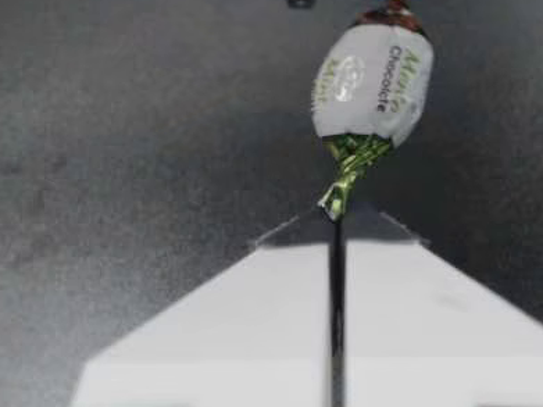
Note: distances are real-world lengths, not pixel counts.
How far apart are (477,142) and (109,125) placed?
7.07 inches

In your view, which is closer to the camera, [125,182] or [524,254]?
[524,254]

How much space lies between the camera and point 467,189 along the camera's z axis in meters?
0.39

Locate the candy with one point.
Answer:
(375, 85)

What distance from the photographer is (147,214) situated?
41.3cm

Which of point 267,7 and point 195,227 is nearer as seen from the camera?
point 195,227

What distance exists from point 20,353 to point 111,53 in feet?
0.54

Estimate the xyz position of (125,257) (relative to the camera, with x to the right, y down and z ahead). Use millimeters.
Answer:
(-66, 25, 403)

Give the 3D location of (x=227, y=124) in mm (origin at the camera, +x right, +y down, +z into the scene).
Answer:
(-21, -38, 429)

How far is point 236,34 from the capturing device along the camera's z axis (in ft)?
1.50

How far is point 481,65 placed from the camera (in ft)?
1.37

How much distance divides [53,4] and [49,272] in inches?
6.53

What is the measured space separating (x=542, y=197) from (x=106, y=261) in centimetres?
19.5

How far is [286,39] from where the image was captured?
44.9 centimetres

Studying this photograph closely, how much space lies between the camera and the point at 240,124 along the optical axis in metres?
0.43

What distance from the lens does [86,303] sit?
396 mm

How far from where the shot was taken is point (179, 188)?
0.42 m
